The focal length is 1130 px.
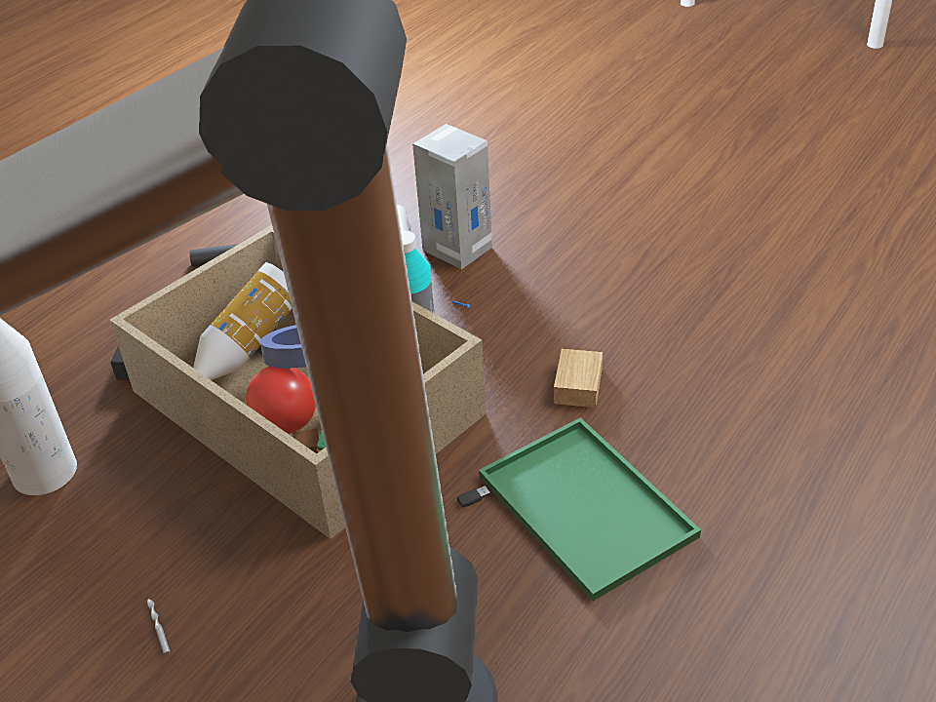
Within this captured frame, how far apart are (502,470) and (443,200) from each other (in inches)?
17.08

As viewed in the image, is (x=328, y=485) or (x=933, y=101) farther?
(x=933, y=101)

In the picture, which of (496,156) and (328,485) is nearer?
(328,485)

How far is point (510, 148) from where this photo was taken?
187.2 cm

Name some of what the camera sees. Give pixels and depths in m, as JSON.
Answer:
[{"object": "plug", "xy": [473, 496], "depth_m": 1.287}, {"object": "block", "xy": [578, 377], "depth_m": 1.399}]

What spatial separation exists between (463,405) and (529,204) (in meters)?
0.499

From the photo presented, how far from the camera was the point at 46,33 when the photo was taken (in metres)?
2.303

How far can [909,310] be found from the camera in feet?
4.949

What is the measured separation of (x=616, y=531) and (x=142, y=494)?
0.552m

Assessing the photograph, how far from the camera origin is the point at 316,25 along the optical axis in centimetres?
59.5

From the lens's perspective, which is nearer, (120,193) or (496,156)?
(120,193)

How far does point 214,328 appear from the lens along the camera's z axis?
1414 millimetres

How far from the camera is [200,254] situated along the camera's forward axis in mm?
1648

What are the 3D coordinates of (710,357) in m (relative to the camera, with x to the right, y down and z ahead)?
(0.312, 0.008, 1.458)

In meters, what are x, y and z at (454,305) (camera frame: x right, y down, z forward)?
(-0.018, -0.063, 1.565)

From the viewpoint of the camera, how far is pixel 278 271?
1.435 meters

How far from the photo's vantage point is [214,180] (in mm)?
630

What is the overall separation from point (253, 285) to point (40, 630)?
0.483 metres
